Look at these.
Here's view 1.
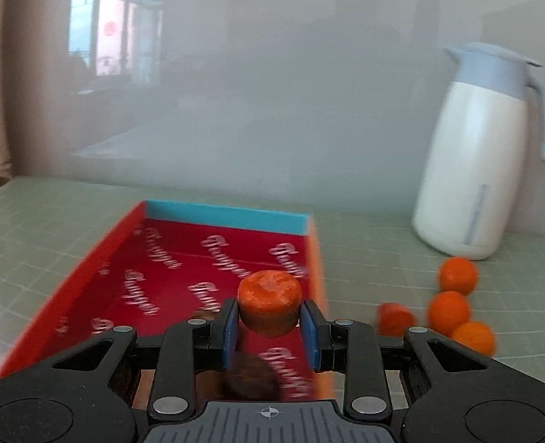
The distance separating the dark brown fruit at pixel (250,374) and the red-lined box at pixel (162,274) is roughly 157 millimetres.
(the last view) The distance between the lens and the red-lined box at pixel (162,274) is 302 millimetres.
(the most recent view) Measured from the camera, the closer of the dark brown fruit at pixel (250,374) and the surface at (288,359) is the dark brown fruit at pixel (250,374).
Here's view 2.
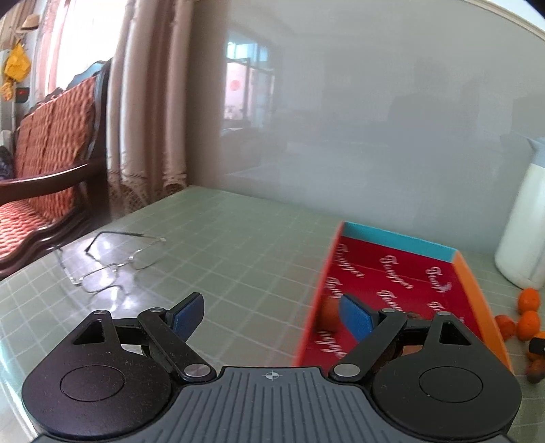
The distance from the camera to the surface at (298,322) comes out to 233 millimetres.
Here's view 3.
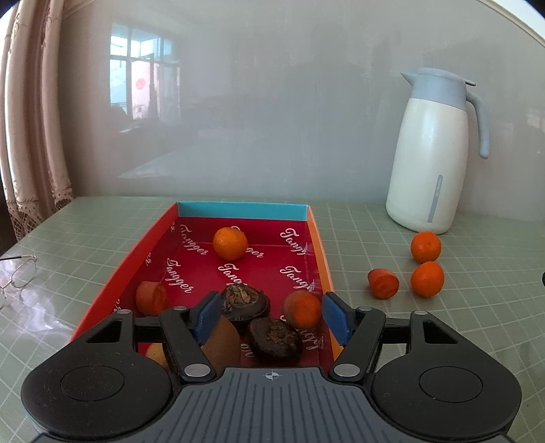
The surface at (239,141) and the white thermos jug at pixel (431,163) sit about 335 millimetres from each other.
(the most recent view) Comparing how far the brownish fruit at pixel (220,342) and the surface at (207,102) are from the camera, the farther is the surface at (207,102).
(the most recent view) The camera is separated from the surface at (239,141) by 454 millimetres.
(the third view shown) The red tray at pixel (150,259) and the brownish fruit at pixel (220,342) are 133 millimetres apart.
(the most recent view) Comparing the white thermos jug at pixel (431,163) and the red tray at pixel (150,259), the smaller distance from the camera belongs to the red tray.
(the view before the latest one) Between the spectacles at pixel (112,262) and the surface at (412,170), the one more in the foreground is the spectacles at pixel (112,262).
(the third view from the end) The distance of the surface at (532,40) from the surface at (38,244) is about 739 millimetres.
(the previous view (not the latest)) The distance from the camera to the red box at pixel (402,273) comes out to 306 millimetres.
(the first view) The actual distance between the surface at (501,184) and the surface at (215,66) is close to 409 millimetres.
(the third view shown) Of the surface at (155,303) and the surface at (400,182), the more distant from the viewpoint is the surface at (400,182).
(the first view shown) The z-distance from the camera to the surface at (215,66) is 447 millimetres.
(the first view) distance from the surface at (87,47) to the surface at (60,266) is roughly 380 millimetres
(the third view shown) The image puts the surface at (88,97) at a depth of 416 millimetres.
